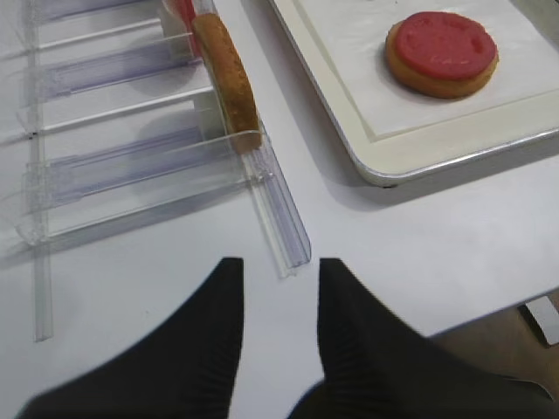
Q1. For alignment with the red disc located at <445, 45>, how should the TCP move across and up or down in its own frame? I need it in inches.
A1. 5.7 in right; 2.0 in up

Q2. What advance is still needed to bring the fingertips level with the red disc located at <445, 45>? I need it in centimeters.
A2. 28.5 cm

